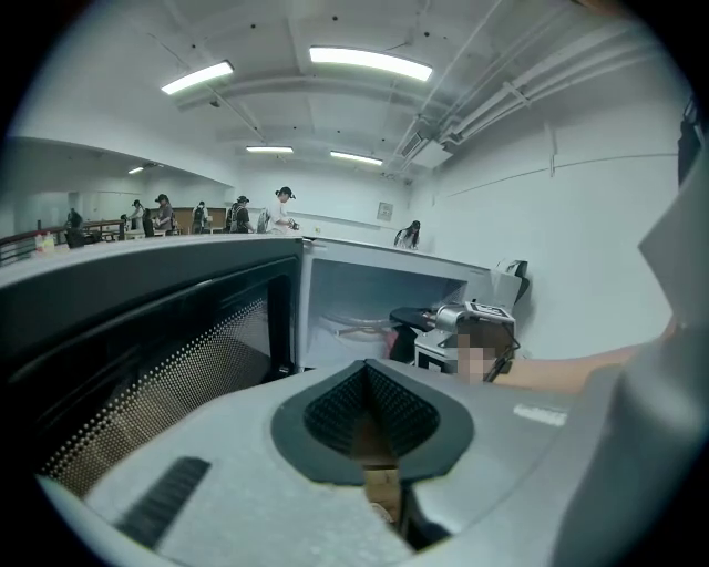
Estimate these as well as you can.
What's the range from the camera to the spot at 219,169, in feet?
roughly 10.9 ft
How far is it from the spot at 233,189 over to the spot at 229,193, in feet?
roughly 0.5 ft
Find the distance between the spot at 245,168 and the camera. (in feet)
roughly 13.1 ft
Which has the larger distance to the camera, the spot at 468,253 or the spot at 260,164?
the spot at 260,164
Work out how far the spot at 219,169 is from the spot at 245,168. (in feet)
roughly 2.7 ft
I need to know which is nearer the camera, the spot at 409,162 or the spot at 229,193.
the spot at 409,162
